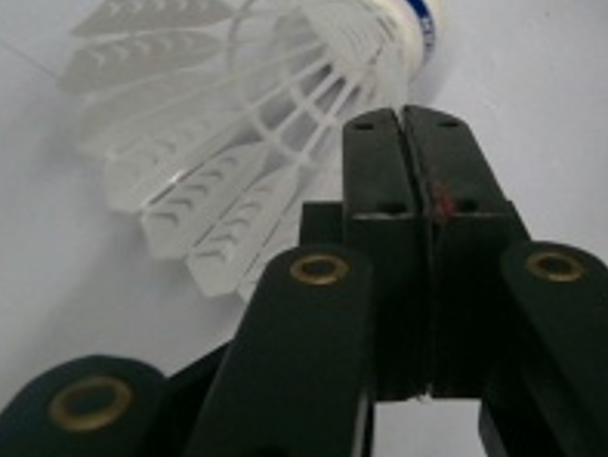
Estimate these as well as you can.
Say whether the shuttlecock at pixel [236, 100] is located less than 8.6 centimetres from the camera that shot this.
nope

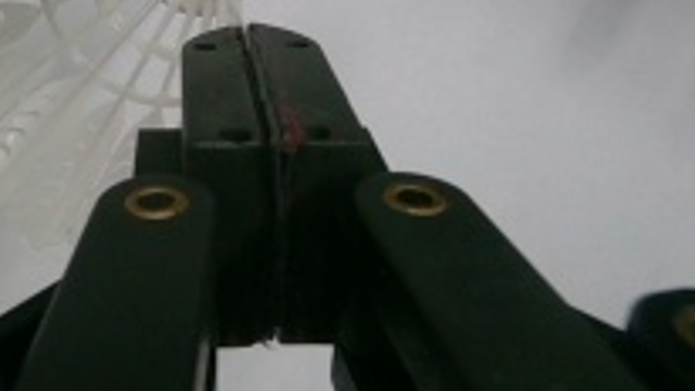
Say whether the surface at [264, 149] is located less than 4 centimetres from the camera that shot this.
nope

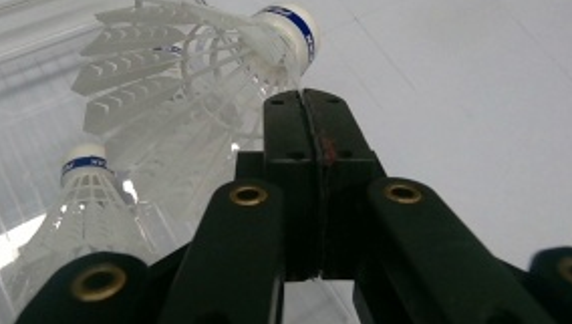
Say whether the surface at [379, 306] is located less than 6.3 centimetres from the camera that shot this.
nope

